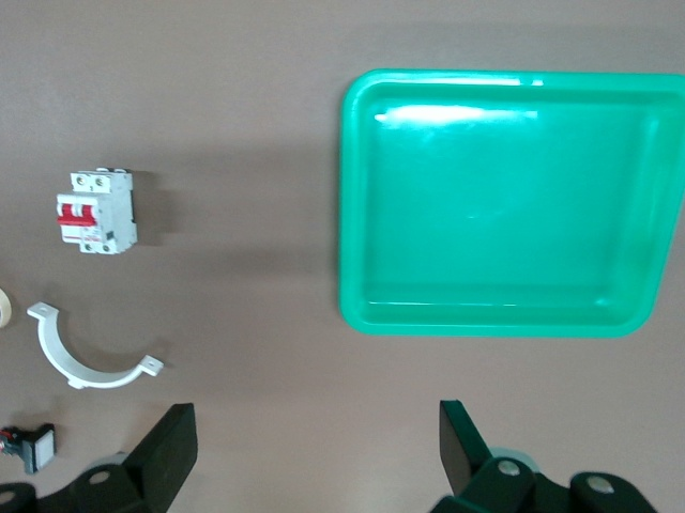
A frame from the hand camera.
Q1. Test: the breaker at pixel (96,219) width greater than 0.03 meters? Answer yes or no.
A1. yes

Q2. what is distance between the green tray at pixel (510,198) and the breaker at pixel (96,219)
Reply in plain English.
A2. The breaker at pixel (96,219) lies at a distance from the green tray at pixel (510,198) of about 0.399 meters.

